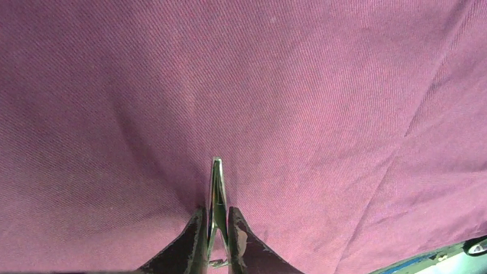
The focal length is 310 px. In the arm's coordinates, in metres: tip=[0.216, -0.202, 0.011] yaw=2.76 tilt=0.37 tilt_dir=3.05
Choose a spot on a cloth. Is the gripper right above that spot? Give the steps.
Cloth: pixel (83, 99)
Where the gripper would land: (216, 211)
Gap right in the picture ≈ -0.041 m
Gap up in the picture ≈ 0.070 m
Picture right, in the arm's axes = (cos(yaw), sin(yaw)) = (cos(2.76), sin(2.76)) = (-0.928, 0.372)
Picture up, in the arm's axes = (-sin(yaw), cos(yaw)) = (-0.372, -0.928)
Move = gap right · picture right + gap up · picture up = -0.041 · (-0.928, 0.372) + 0.070 · (-0.372, -0.928) = (0.012, -0.080) m
New position = tip + move = (0.216, -0.202) + (0.012, -0.080) = (0.228, -0.282) m
Length of the move = √(0.012² + (-0.080)²) = 0.081 m
Lined up (within 0.02 m)? 0.081 ≥ 0.02, so no
